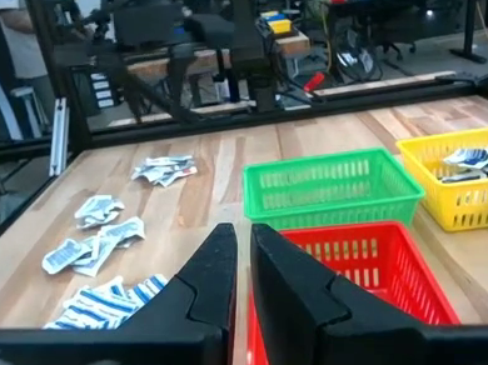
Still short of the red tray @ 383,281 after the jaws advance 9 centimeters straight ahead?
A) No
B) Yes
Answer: B) Yes
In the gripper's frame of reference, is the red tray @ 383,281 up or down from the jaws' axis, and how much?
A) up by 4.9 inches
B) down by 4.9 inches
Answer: B) down by 4.9 inches
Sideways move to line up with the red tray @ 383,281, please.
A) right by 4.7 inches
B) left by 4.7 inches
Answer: A) right by 4.7 inches
